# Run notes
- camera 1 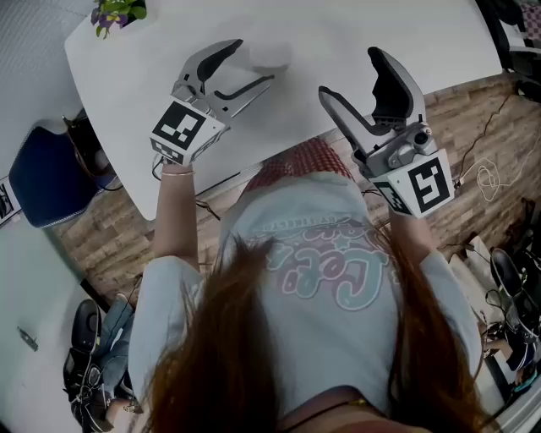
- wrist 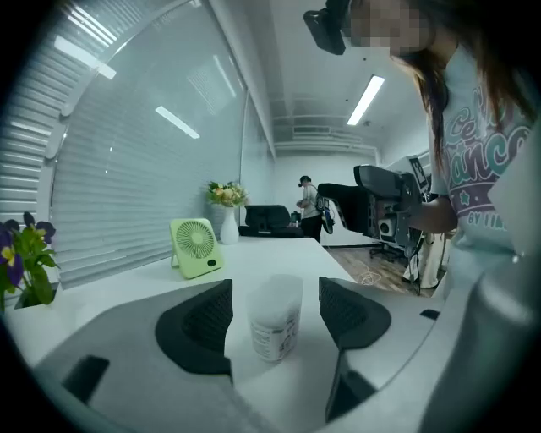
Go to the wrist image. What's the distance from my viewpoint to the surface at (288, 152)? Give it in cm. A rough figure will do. about 333 centimetres
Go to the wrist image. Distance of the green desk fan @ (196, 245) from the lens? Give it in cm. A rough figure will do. about 31 centimetres
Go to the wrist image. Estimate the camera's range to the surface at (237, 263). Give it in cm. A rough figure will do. about 39 centimetres
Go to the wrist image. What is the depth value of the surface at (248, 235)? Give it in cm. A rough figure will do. about 94 centimetres
